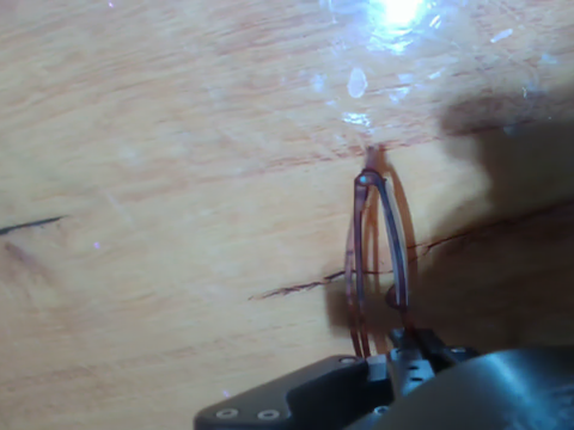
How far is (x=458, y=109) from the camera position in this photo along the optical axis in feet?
0.717

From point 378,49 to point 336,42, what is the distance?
0.018 metres

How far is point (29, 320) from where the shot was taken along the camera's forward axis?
0.303 metres

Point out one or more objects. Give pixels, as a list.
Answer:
- glasses [397,245]

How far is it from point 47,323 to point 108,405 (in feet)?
0.185

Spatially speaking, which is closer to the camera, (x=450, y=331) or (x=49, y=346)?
(x=450, y=331)

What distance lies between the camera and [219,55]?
9.30 inches

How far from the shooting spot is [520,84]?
210 millimetres

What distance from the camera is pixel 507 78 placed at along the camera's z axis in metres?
0.211

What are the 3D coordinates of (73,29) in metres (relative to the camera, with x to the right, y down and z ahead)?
(-0.095, -0.083, 0.249)

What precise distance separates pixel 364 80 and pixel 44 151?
158mm

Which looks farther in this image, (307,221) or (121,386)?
(121,386)

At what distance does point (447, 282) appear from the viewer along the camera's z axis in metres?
0.240

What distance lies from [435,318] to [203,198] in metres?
0.122

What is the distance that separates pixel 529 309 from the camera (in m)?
0.235

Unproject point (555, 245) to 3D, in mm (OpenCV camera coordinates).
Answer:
(114, 13, 224)

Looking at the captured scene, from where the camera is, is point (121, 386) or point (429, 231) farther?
point (121, 386)

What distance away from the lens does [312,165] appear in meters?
0.240
